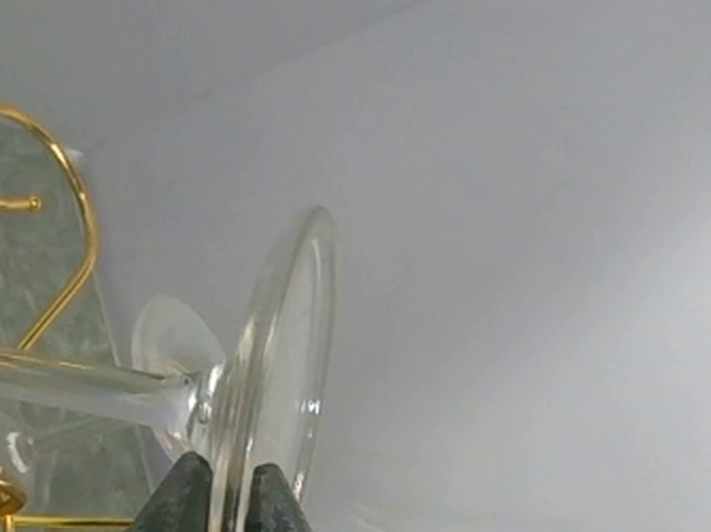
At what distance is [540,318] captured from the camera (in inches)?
32.89

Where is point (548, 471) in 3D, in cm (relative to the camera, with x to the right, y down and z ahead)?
(17.1, 18.5, 82.3)

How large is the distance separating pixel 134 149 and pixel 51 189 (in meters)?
0.111

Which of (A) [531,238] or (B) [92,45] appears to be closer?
(B) [92,45]

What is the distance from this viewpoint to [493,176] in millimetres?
856

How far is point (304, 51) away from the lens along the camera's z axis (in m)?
0.911

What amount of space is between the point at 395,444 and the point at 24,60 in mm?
474

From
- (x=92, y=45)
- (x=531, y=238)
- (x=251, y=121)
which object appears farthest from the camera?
(x=251, y=121)

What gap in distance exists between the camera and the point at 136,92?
0.879 metres

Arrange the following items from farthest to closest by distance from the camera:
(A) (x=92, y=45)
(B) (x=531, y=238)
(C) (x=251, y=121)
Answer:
(C) (x=251, y=121), (B) (x=531, y=238), (A) (x=92, y=45)

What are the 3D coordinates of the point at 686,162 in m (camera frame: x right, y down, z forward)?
(0.276, -0.085, 0.808)

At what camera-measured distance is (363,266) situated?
2.912 ft

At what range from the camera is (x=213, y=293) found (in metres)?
0.934

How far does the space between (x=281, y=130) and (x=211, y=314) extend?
0.651 feet

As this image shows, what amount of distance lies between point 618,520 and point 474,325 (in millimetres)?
212

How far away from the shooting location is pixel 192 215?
3.104ft

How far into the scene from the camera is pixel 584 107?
0.836m

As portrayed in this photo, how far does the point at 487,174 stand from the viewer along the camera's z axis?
33.78 inches

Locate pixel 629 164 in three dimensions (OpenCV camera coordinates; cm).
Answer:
(23.2, -8.5, 82.2)

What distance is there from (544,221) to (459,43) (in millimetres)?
183

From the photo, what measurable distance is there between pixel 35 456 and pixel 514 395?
0.424 metres

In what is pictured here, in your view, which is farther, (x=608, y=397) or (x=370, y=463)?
(x=370, y=463)

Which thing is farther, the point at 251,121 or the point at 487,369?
the point at 251,121
